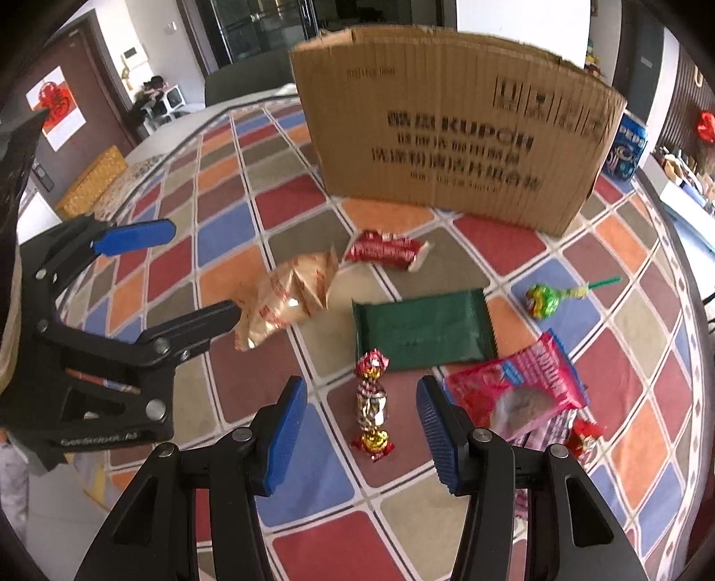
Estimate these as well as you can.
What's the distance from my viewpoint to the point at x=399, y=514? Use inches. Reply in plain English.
Along the camera's viewing axis, the point at x=399, y=514 is 4.9 inches out.
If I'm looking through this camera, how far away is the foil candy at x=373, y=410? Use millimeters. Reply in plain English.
The camera sees the foil candy at x=373, y=410 at a depth of 140 millimeters.
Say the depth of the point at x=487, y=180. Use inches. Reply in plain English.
The point at x=487, y=180 appears at a camera distance of 7.0 inches.
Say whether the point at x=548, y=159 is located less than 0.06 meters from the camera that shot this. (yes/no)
no
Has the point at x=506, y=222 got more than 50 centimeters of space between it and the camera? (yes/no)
no
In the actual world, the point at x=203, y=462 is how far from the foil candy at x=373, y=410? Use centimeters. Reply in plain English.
Straight-line distance, the point at x=203, y=462 to the foil candy at x=373, y=410: 9.3 centimeters.
